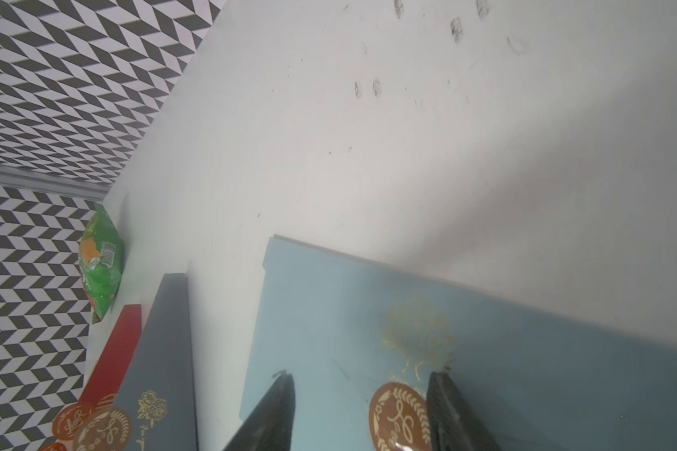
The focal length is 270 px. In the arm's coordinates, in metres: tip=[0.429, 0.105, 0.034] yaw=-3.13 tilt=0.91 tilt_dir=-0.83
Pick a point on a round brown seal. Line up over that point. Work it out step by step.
Round brown seal: pixel (399, 419)
Spot straight below the gripper: (376, 374)
Gap right in the picture ≈ 0.012 m
Gap up in the picture ≈ -0.011 m
Picture right, in the arm's axes = (cos(yaw), sin(yaw)) = (cos(-3.13), sin(-3.13)) = (-1.000, -0.012)
Picture up, in the arm's axes = (-sin(yaw), cos(yaw)) = (0.012, -1.000)
Move = gap right · picture right + gap up · picture up = 0.012 · (-1.000, -0.012) + (-0.011) · (0.012, -1.000) = (-0.012, 0.011) m
Target = tip + move = (0.429, 0.105) + (-0.012, 0.011) = (0.417, 0.116) m
Distance to move = √((-0.012)² + 0.011²) = 0.016 m
Lined up before the move (within 0.02 m)? 0.016 < 0.02, so yes
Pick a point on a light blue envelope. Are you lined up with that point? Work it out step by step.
Light blue envelope: pixel (359, 314)
Spot straight below the gripper: (376, 374)
Gap right in the picture ≈ -0.010 m
Gap up in the picture ≈ 0.021 m
Picture right, in the arm's axes = (cos(yaw), sin(yaw)) = (cos(-3.13), sin(-3.13)) = (-1.000, -0.012)
Picture up, in the arm's axes = (-sin(yaw), cos(yaw)) = (0.012, -1.000)
Move = gap right · picture right + gap up · picture up = -0.010 · (-1.000, -0.012) + 0.021 · (0.012, -1.000) = (0.010, -0.021) m
Target = tip + move = (0.429, 0.105) + (0.010, -0.021) = (0.439, 0.084) m
Distance to move = √(0.010² + (-0.021)²) = 0.023 m
Lined up (within 0.02 m)? 0.023 ≥ 0.02, so no
